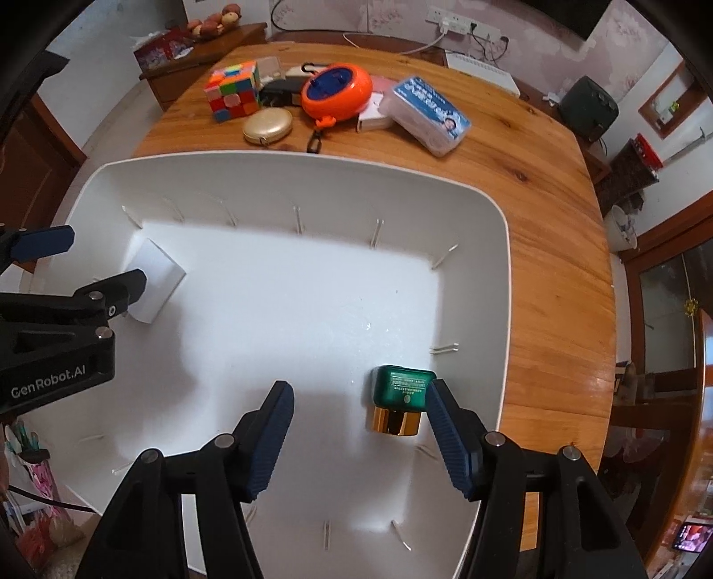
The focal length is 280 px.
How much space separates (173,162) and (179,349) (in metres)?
0.136

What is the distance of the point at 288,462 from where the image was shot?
0.170 metres

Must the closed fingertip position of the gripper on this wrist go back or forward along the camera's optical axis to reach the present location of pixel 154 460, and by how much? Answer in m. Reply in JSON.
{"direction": "back", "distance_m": 0.072}

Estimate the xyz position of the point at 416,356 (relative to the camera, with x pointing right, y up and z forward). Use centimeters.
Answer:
(4.0, -3.0, 19.4)

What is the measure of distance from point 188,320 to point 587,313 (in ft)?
1.245

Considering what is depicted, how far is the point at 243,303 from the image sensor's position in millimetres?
190

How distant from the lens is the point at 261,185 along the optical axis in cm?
15.3

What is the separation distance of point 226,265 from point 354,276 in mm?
101

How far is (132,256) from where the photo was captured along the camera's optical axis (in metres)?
0.186

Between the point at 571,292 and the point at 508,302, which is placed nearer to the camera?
the point at 508,302

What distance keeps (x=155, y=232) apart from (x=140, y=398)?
0.148 m

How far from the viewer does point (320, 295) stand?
7.75 inches

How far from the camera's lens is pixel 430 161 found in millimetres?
236

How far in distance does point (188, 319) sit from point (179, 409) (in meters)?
0.071

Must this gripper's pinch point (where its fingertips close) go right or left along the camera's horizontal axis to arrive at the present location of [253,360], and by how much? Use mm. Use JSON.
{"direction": "left", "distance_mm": 77}

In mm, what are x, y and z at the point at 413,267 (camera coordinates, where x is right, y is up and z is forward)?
(40, 37, 208)

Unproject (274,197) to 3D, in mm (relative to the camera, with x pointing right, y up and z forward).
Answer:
(-57, 78, 164)

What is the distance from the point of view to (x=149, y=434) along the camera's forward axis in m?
0.159

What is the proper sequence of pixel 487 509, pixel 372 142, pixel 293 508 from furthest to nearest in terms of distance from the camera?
pixel 372 142
pixel 293 508
pixel 487 509

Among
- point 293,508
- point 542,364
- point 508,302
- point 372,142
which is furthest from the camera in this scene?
point 372,142

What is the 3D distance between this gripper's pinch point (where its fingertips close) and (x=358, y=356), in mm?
62

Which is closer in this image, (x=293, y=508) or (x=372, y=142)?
(x=293, y=508)

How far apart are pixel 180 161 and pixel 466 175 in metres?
0.251

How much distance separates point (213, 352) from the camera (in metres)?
0.181

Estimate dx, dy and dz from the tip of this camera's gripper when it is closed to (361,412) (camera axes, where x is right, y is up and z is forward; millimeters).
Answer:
(-1, -31, 53)

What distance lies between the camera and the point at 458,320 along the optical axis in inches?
6.70

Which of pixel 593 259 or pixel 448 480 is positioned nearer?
pixel 448 480
